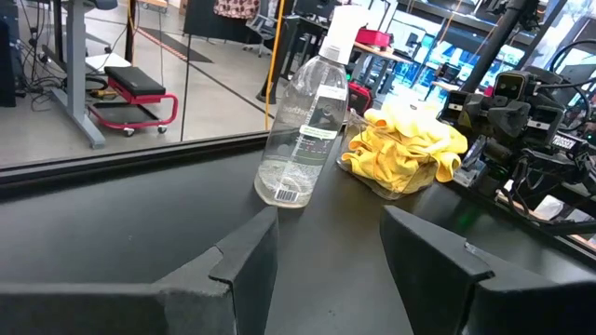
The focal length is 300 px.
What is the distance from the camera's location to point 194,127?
7.750 feet

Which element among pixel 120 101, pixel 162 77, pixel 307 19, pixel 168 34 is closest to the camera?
pixel 120 101

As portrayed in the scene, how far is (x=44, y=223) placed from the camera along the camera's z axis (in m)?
0.271

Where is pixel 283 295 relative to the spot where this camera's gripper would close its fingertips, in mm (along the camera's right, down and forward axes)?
(-27, 102, 183)

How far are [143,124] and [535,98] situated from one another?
2033 millimetres

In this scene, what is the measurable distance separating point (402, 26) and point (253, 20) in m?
2.668

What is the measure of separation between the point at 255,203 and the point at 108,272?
187 millimetres

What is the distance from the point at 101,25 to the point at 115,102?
72.58 inches

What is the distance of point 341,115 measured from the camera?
0.367 meters

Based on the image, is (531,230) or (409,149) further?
(531,230)

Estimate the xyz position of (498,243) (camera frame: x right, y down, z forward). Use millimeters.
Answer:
(360, 132, 544)

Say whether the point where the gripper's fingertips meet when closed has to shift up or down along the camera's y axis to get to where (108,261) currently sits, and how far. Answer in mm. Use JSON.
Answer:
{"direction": "down", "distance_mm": 60}

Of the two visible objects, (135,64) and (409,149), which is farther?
(135,64)

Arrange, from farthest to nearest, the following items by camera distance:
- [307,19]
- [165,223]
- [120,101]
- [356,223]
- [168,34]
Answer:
[168,34], [307,19], [120,101], [356,223], [165,223]

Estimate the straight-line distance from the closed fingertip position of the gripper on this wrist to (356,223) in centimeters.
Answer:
34.6

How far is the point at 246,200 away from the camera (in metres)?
0.404

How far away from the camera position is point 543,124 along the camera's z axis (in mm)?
488

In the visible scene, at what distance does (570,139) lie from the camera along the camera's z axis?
56.2 cm

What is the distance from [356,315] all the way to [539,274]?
15.53 inches

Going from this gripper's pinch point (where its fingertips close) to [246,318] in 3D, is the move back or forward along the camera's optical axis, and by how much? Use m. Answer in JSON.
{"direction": "back", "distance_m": 0.039}

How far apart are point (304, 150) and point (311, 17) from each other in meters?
3.817

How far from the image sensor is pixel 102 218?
29.8 cm

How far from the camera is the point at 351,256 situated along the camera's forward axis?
37.7 cm

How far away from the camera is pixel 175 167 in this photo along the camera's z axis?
0.413 meters

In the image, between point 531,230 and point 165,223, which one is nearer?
point 165,223

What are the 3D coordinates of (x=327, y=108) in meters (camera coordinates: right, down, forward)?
(0.031, -0.072, 0.351)

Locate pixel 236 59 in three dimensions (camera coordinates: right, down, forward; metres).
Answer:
(-1.057, -1.831, 4.934)
